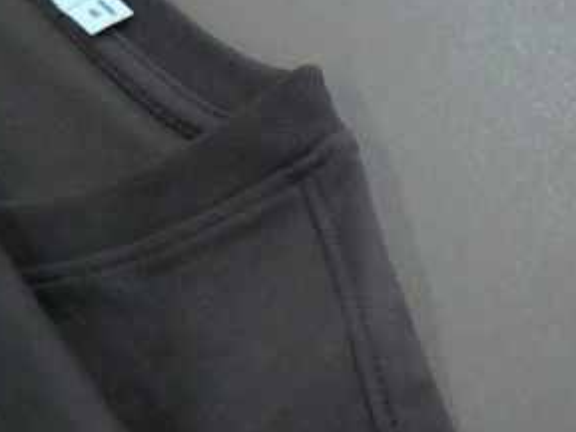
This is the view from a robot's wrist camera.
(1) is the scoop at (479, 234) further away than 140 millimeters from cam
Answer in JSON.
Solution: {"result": null}
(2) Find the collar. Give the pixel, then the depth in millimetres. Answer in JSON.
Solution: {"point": [130, 64], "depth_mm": 224}
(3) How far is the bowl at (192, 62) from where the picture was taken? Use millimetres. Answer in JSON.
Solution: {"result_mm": null}
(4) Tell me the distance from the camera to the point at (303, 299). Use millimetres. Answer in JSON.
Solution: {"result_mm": 192}
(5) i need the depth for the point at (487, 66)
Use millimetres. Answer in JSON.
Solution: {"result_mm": 212}
